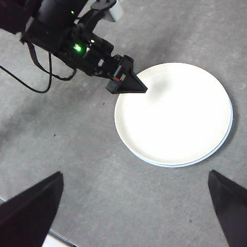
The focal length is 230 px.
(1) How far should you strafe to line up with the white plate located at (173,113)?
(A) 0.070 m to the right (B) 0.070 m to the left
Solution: A
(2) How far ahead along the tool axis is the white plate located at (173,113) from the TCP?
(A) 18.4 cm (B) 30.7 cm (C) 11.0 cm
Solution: B
